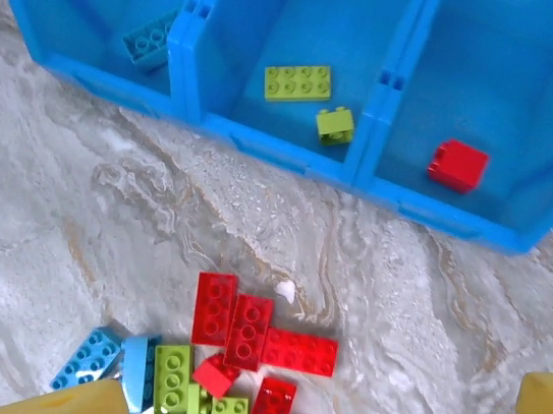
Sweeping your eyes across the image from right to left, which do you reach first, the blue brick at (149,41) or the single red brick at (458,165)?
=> the single red brick
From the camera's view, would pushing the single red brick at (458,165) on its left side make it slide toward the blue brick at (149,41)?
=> no
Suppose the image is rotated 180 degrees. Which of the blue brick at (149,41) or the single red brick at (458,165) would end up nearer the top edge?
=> the single red brick
